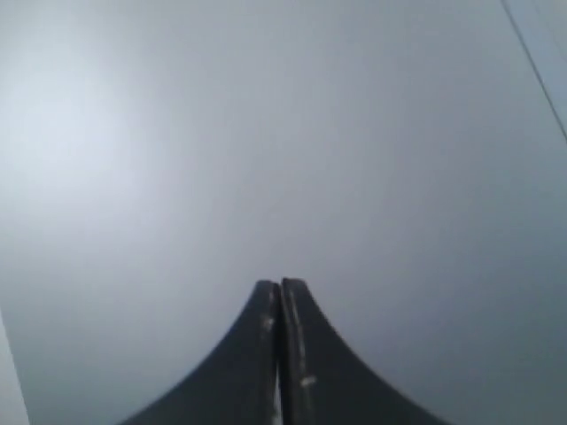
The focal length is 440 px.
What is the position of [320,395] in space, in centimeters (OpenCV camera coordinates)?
(0.6, 3.0, 6.6)

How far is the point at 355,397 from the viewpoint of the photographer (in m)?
0.066

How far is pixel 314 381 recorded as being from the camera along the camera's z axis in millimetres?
71

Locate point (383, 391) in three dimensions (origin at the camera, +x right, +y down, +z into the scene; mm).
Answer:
(16, 31, 69)

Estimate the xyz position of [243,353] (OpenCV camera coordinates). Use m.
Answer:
(-0.007, 0.029, 0.080)

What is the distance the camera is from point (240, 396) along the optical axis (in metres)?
0.066

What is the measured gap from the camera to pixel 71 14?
40.4 centimetres

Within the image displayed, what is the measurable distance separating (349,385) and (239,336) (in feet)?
0.082

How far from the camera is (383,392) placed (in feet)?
0.225

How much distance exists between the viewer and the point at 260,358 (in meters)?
0.079

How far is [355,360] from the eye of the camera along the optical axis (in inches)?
3.06

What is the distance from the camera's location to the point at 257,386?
6.9 centimetres

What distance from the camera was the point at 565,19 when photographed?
368 mm
